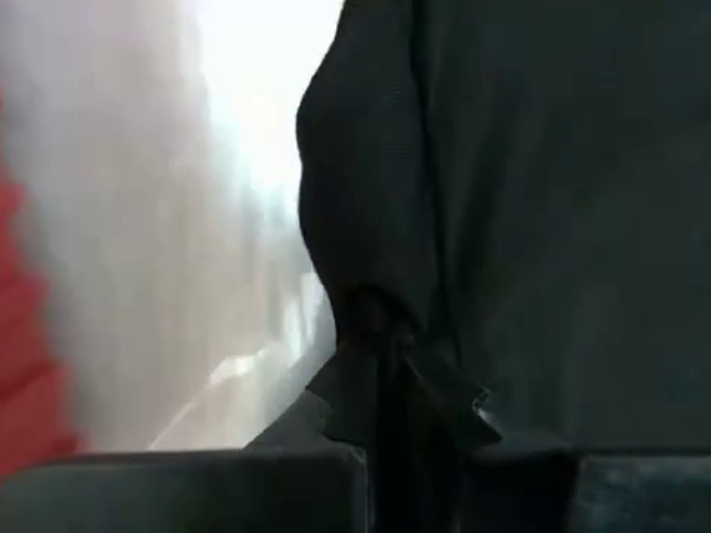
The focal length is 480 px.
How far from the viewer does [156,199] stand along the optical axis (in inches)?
6.79

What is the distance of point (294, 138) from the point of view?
165 millimetres

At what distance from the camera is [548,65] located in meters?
0.160

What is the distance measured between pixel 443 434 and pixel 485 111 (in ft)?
0.419

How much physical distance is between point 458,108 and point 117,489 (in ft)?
0.506

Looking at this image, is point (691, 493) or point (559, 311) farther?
point (559, 311)

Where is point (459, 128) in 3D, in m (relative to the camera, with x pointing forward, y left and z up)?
(0.164, -0.035, 0.047)

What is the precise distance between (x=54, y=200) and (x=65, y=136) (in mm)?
24

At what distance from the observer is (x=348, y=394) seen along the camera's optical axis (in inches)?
2.87

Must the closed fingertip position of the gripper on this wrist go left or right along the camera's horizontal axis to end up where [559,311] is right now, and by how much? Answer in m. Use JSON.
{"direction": "right", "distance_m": 0.068}

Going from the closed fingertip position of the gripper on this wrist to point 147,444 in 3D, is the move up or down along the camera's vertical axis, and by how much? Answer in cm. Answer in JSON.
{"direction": "down", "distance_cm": 5.4}

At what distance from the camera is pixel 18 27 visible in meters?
0.160

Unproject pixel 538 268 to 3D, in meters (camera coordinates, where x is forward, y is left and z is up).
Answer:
(0.175, -0.066, -0.001)

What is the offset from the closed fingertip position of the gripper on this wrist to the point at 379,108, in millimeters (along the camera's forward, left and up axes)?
(36, -1, 68)

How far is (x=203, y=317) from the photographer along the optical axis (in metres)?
0.182

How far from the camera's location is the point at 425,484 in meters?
0.075

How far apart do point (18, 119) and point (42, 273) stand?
56mm

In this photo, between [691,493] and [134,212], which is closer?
[691,493]

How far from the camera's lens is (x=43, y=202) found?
0.566 feet

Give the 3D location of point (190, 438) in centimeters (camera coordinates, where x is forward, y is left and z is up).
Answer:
(19.4, 6.8, -7.1)

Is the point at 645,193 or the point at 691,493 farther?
the point at 645,193

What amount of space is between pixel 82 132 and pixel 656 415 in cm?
23.8

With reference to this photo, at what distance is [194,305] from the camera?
0.181m

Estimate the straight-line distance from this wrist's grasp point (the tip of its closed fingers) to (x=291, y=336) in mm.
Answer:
79
